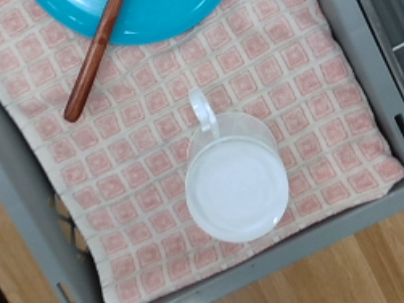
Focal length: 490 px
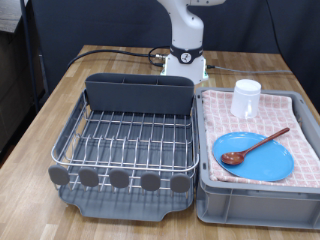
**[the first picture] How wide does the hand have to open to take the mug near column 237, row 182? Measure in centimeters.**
6.2 centimetres.

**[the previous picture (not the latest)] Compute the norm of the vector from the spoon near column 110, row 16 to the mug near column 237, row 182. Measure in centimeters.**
15.2 centimetres.

